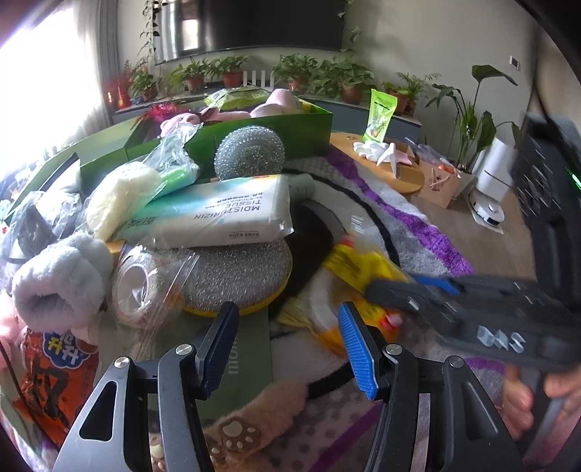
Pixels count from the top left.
nearer the camera, point (359,399) or point (442,191):
point (359,399)
depth at point (198,85) (centimeters):
126.4
z offset point (421,116) from point (133,198) (centimeters):
100.5
point (365,407) camera distance (centimeters):
10.7
point (266,202) observed depth (centimeters):
14.8
